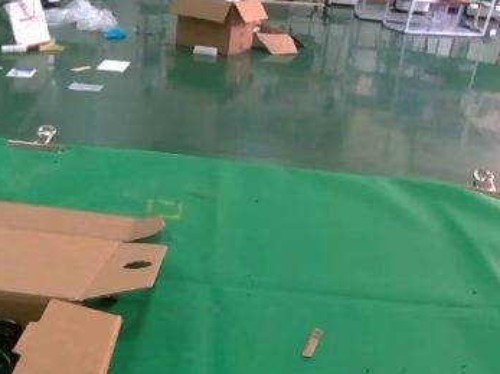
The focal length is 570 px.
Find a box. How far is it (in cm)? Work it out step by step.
Location: (216, 23)
Edge pixels: (177, 20), (255, 28)
Size in pixels = √((255 - 177)² + (28 - 20)²) = 78 px
True size ≈ 58.2 cm
Distance = focal length · true size / size in pixels = 570 · 58.2 / 78 = 425.3 cm
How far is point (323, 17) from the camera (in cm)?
541.7
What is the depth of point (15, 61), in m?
3.74
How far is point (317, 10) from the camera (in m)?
5.67
